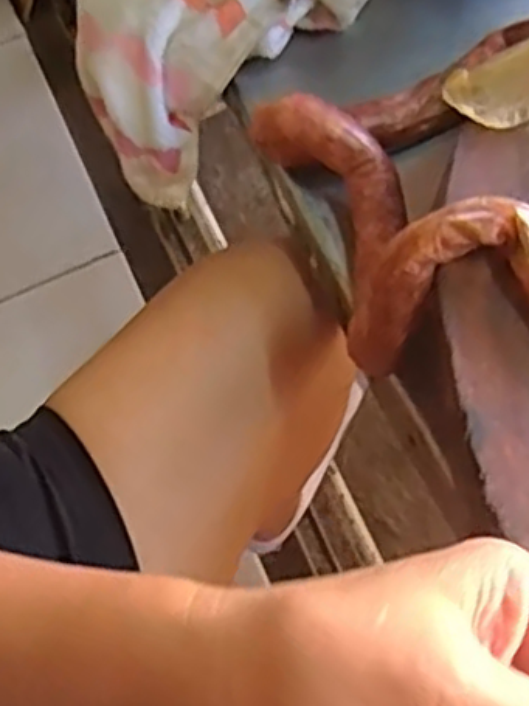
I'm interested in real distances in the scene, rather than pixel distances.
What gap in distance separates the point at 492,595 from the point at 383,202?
0.865ft

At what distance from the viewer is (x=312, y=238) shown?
0.51m

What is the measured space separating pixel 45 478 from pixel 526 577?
0.31 m

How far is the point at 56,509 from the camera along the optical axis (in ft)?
1.67

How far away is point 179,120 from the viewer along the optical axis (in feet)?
1.72

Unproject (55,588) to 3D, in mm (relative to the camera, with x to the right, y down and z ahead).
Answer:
(-66, 73, 292)

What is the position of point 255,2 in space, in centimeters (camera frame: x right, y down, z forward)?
(-0.5, -19.2, 48.8)

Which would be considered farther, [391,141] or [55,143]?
[55,143]

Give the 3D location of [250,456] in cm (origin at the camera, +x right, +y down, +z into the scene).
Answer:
(-0.8, 5.7, 51.3)

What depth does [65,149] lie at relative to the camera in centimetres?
128.9

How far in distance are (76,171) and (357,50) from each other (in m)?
0.79

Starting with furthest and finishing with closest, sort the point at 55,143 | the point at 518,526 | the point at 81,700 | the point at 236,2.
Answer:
the point at 55,143 → the point at 236,2 → the point at 518,526 → the point at 81,700

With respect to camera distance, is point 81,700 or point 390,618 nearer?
point 390,618

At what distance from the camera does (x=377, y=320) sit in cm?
40.8

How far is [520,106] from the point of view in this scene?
0.40 m

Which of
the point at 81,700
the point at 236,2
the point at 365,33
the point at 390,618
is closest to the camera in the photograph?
the point at 390,618

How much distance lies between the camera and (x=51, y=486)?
509 mm

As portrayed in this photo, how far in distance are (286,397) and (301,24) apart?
0.22 m

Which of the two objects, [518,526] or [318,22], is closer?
[518,526]

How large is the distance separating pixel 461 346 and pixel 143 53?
0.851 ft

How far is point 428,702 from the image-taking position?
23.7 cm

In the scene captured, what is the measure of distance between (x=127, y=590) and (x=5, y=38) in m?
1.26

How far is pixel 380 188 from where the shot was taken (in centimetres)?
47.8
